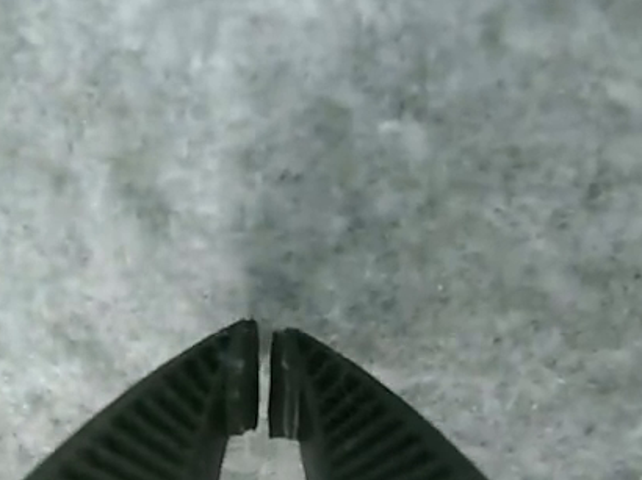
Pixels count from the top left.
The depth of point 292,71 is 110 mm.
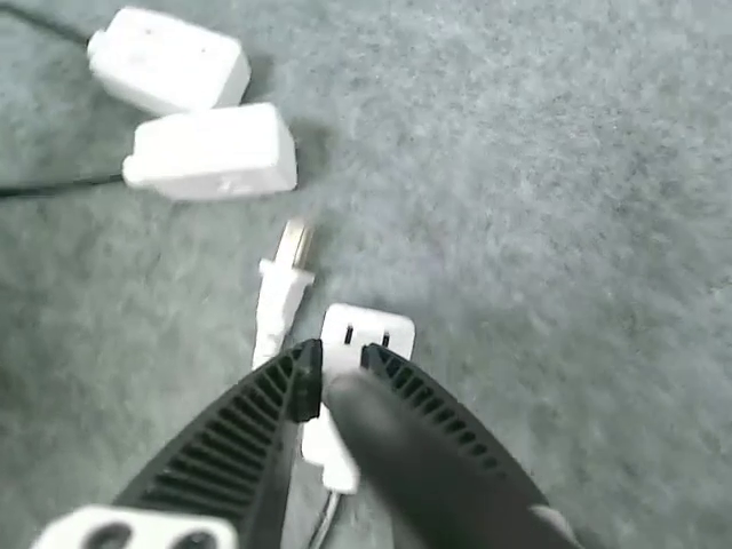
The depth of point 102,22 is 238 mm.
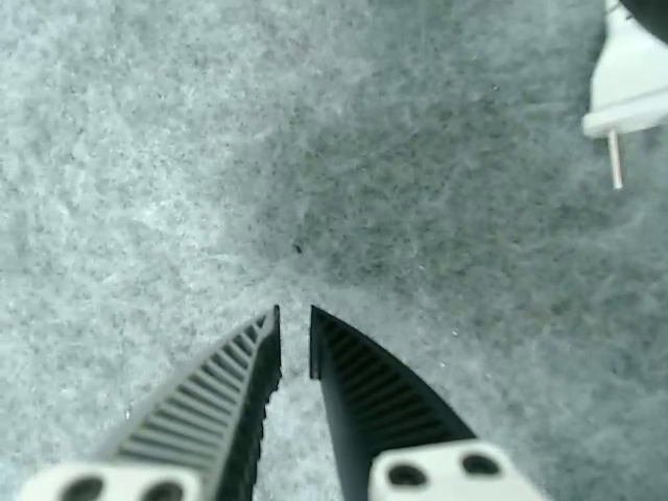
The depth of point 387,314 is 122 mm.
